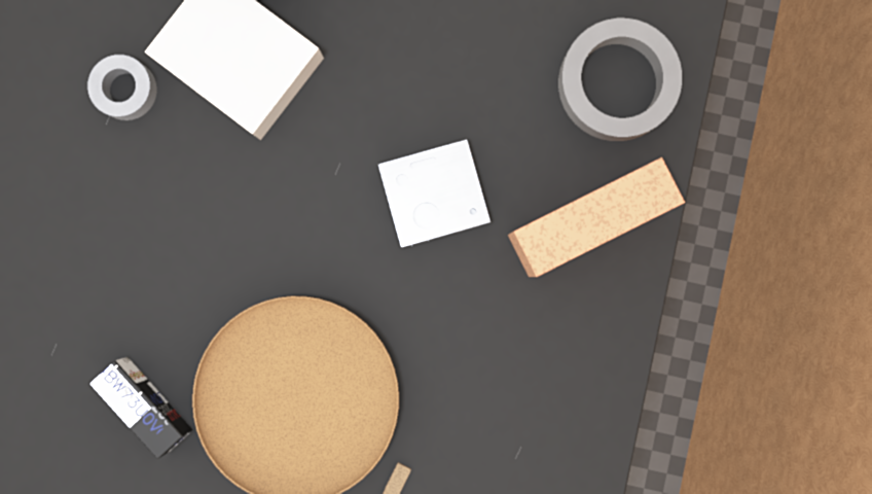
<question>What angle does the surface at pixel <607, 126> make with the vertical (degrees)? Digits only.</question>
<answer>90</answer>
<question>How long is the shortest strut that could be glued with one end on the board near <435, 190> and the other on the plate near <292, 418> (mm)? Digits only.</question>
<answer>75</answer>
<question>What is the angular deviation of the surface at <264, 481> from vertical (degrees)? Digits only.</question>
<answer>64</answer>
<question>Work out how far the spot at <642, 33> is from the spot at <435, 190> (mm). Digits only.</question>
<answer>240</answer>
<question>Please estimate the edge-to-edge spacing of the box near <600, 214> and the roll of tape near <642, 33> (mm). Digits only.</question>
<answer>28</answer>
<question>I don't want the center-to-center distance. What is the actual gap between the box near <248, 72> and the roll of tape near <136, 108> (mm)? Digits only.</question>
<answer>11</answer>
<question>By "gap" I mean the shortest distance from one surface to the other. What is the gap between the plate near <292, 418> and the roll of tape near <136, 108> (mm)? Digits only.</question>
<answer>211</answer>
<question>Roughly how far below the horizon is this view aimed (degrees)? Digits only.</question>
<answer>88</answer>
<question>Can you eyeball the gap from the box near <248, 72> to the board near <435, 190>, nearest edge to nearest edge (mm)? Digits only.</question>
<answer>105</answer>
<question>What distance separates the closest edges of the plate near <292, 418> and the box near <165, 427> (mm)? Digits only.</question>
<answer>10</answer>
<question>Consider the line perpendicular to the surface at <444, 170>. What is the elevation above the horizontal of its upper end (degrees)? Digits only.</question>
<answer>90</answer>
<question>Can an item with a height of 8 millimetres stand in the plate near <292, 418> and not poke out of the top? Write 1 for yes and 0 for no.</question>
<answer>1</answer>
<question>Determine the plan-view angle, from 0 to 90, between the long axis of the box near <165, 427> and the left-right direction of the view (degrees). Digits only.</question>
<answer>47</answer>
